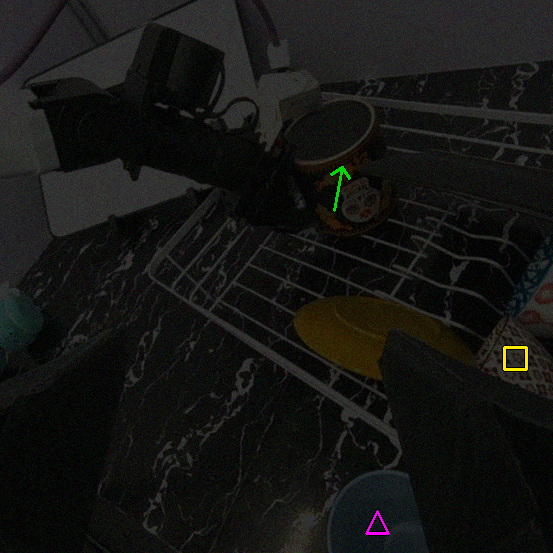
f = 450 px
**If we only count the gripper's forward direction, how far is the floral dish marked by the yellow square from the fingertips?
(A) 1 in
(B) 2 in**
(B)

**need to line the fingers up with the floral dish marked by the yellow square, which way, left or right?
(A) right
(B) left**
(A)

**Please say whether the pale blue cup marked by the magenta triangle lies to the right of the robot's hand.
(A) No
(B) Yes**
(B)

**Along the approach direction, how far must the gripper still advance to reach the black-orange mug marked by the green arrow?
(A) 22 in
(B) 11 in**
(B)

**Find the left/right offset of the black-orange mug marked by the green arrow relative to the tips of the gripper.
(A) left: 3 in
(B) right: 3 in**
(B)

